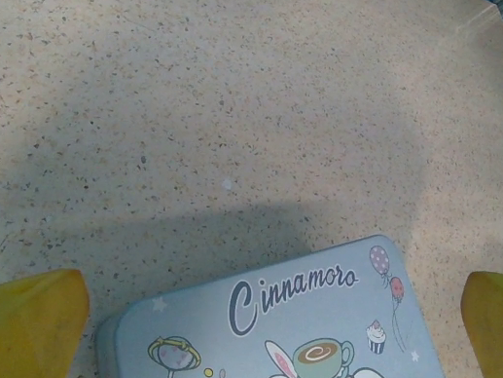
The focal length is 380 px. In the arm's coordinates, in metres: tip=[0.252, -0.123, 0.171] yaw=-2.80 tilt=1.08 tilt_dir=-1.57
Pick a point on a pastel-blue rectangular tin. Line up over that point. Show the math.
Pastel-blue rectangular tin: at (345, 328)
Where the gripper would land: (167, 319)
Error right in the image ≈ 0.095 m
Error up in the image ≈ 0.000 m
Image right, in the arm's axes = (cos(yaw), sin(yaw)) = (cos(-2.80), sin(-2.80)) = (-0.942, -0.335)
Image up, in the arm's axes = (-sin(yaw), cos(yaw)) = (0.335, -0.942)
Move = error right × image right + error up × image up = 0.095 × (-0.942, -0.335) + 0.000 × (0.335, -0.942) = (-0.089, -0.032) m
New position = tip + move = (0.252, -0.123) + (-0.089, -0.032) = (0.163, -0.155) m
Distance to move = √((-0.089)² + (-0.032)²) = 0.095 m
Lined up before moving (within 0.02 m)? 0.095 ≥ 0.02, so no
